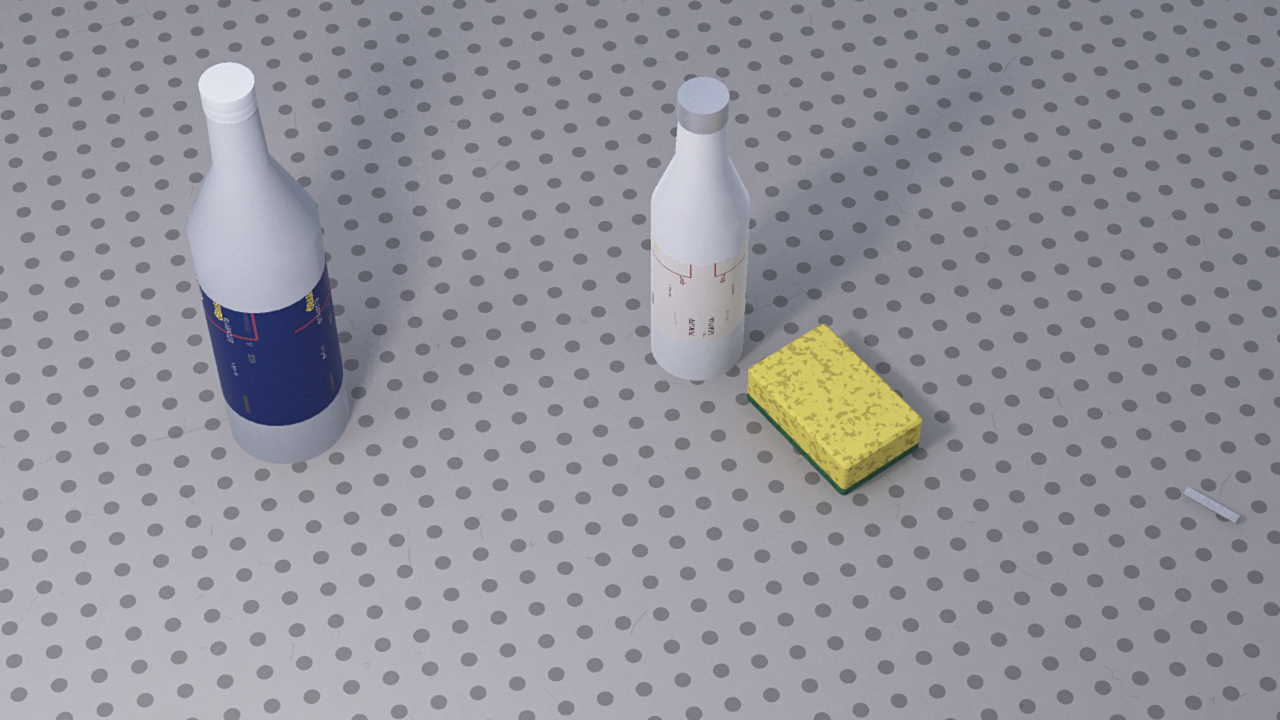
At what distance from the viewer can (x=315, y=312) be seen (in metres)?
1.46

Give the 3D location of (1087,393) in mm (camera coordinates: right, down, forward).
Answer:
(287, 21, 1589)

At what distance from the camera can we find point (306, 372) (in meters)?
1.49

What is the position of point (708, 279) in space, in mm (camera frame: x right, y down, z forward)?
(42, -49, 1516)

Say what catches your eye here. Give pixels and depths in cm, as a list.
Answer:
- bottle [264,285]: 141.9 cm

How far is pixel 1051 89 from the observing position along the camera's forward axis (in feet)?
5.76

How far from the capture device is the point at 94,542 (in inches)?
59.82

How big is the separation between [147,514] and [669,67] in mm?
505

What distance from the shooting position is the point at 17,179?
1.70 m

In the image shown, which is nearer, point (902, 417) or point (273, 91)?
point (902, 417)

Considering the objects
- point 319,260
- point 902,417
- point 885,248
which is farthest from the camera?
point 885,248

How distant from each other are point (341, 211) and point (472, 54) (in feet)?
0.56

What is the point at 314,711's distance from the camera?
1.45 meters

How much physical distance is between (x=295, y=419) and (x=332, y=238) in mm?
190

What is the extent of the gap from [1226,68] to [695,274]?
19.17 inches

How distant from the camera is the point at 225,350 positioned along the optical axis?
147.8cm

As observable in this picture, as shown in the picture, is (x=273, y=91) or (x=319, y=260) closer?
(x=319, y=260)

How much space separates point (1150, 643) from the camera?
1.47m
